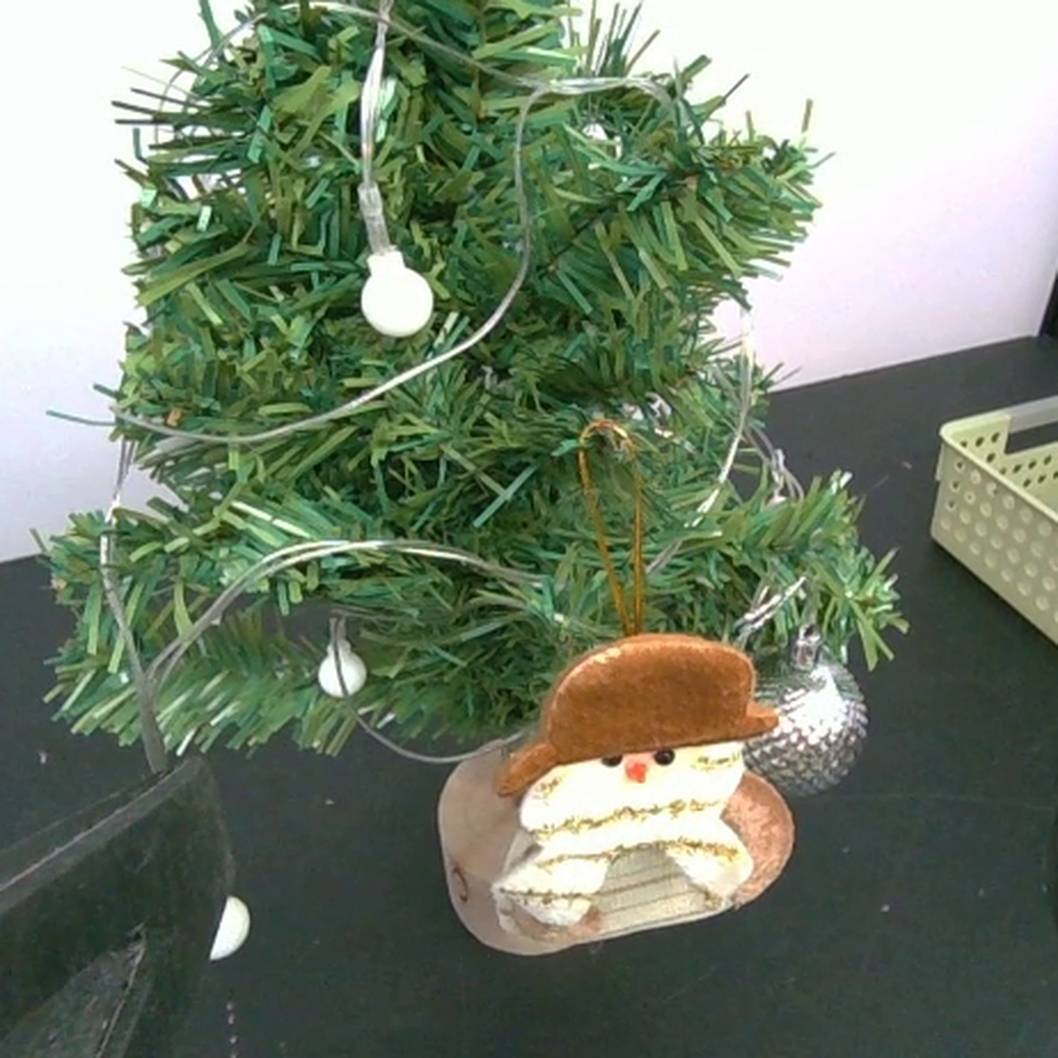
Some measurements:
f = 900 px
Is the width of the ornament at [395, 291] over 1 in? No.
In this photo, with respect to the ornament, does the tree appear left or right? Right.
